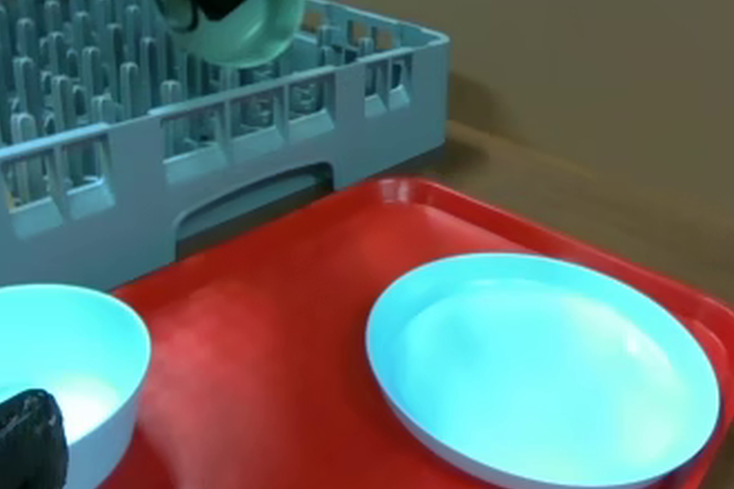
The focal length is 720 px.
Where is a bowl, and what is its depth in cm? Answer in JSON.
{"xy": [543, 376], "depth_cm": 38.8}
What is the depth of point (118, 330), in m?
0.33
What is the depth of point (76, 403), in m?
0.33
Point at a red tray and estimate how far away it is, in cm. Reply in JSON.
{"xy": [276, 472], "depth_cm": 31.8}
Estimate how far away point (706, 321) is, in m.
0.44
